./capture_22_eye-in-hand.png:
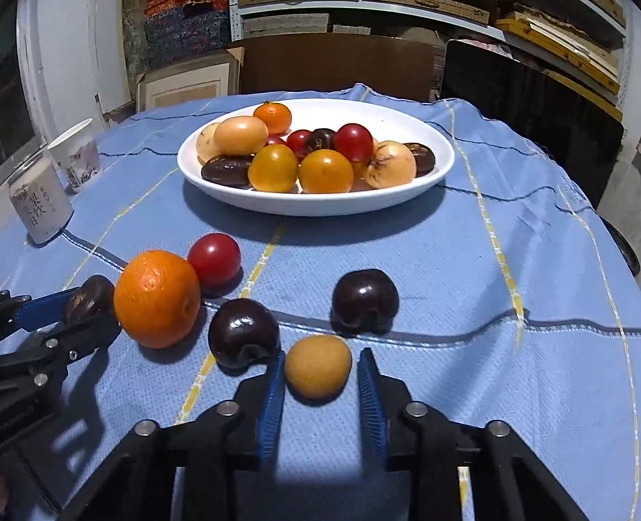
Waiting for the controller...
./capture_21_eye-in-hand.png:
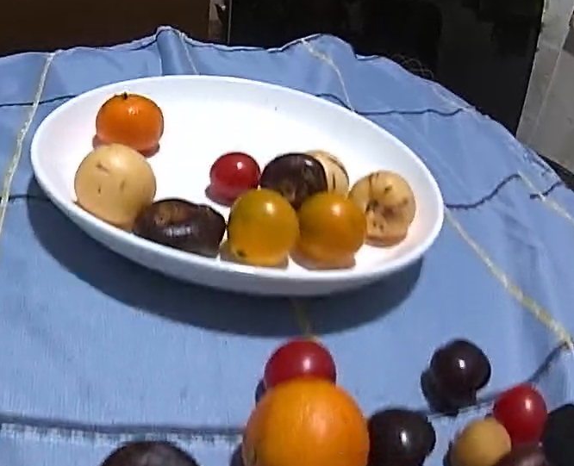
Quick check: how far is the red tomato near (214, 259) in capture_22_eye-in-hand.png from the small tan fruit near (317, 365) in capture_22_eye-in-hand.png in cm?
About 7.8 centimetres.
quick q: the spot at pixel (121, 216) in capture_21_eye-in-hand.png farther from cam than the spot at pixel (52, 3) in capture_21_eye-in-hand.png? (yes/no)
No.
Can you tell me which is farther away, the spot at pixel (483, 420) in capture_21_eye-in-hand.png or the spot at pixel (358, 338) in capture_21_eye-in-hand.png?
The spot at pixel (358, 338) in capture_21_eye-in-hand.png.
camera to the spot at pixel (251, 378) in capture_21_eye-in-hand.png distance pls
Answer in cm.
About 22.4 centimetres.
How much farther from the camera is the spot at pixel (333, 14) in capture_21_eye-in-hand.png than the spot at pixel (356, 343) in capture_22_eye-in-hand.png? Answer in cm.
112.3 centimetres.
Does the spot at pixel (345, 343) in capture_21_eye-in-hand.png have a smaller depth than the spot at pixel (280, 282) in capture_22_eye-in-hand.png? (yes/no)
No.
